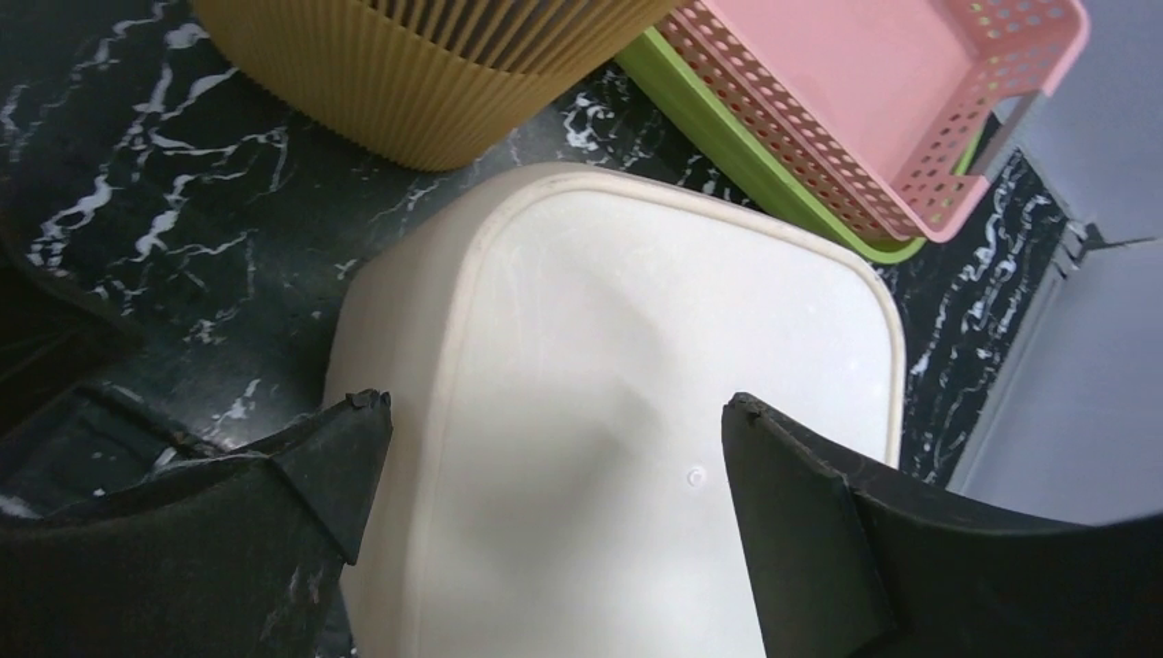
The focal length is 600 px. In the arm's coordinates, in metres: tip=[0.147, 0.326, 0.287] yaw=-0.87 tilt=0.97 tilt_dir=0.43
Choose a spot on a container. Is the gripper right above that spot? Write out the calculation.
Container: pixel (567, 318)
Spot straight below the gripper: (538, 402)
Error right in the picture ≈ 0.008 m
Error up in the picture ≈ 0.022 m
Picture right, in the arm's axes = (cos(yaw), sin(yaw)) = (cos(-0.87), sin(-0.87)) = (0.645, -0.764)
Picture up, in the arm's axes = (-sin(yaw), cos(yaw)) = (0.764, 0.645)
Move = error right × picture right + error up × picture up = 0.008 × (0.645, -0.764) + 0.022 × (0.764, 0.645) = (0.022, 0.008) m
New position = tip + move = (0.147, 0.326) + (0.022, 0.008) = (0.169, 0.334) m
Length of the move = √(0.022² + 0.008²) = 0.023 m
Lined up (within 0.02 m)? 0.023 ≥ 0.02, so no
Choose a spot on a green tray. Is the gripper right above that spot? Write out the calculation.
Green tray: pixel (652, 62)
Spot straight below the gripper: (538, 402)
Error right in the picture ≈ 0.150 m
Error up in the picture ≈ 0.218 m
Picture right, in the arm's axes = (cos(yaw), sin(yaw)) = (cos(-0.87), sin(-0.87)) = (0.645, -0.764)
Picture up, in the arm's axes = (-sin(yaw), cos(yaw)) = (0.764, 0.645)
Move = error right × picture right + error up × picture up = 0.150 × (0.645, -0.764) + 0.218 × (0.764, 0.645) = (0.263, 0.026) m
New position = tip + move = (0.147, 0.326) + (0.263, 0.026) = (0.410, 0.352) m
Length of the move = √(0.263² + 0.026²) = 0.264 m
Lined up (within 0.02 m)? 0.264 ≥ 0.02, so no
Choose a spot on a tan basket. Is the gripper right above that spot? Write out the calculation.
Tan basket: pixel (421, 74)
Spot straight below the gripper: (538, 402)
Error right in the picture ≈ -0.021 m
Error up in the picture ≈ 0.126 m
Picture right, in the arm's axes = (cos(yaw), sin(yaw)) = (cos(-0.87), sin(-0.87)) = (0.645, -0.764)
Picture up, in the arm's axes = (-sin(yaw), cos(yaw)) = (0.764, 0.645)
Move = error right × picture right + error up × picture up = -0.021 × (0.645, -0.764) + 0.126 × (0.764, 0.645) = (0.083, 0.097) m
New position = tip + move = (0.147, 0.326) + (0.083, 0.097) = (0.230, 0.423) m
Length of the move = √(0.083² + 0.097²) = 0.128 m
Lined up (within 0.02 m)? 0.128 ≥ 0.02, so no
